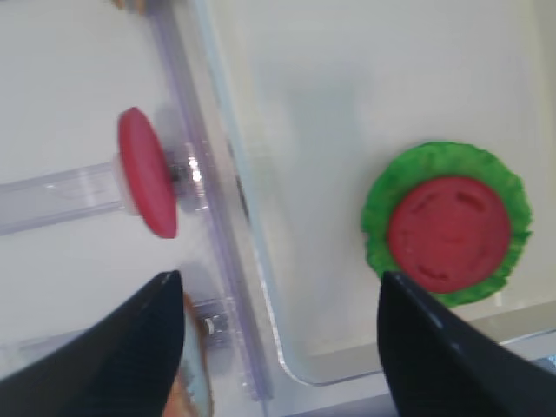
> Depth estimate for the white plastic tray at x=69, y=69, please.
approx. 287 mm
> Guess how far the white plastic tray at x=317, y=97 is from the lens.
approx. 304 mm
